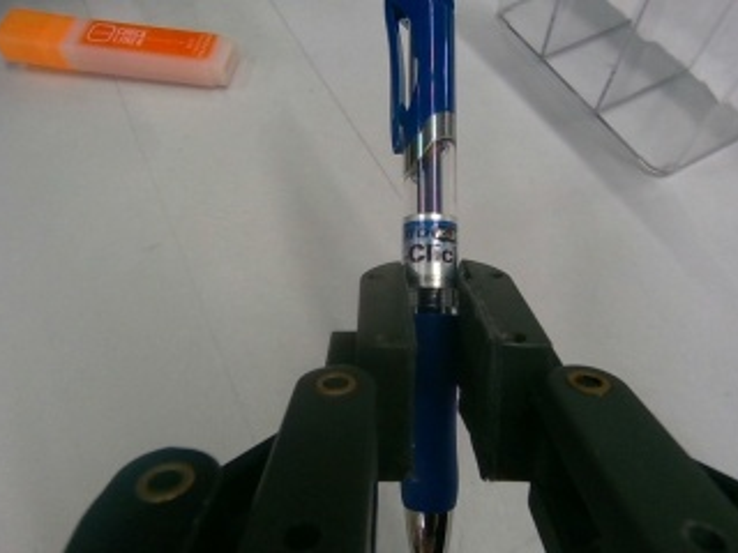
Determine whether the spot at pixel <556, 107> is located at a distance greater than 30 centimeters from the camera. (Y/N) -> N.
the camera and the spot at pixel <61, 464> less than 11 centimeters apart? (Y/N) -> N.
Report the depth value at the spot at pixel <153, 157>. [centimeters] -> Its depth is about 23.1 centimeters.
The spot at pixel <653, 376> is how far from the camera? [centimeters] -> About 17.4 centimeters.
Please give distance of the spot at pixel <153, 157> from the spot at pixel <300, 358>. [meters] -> The distance is about 0.121 meters.
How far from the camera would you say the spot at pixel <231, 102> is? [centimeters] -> The camera is 24.4 centimeters from the spot at pixel <231, 102>.
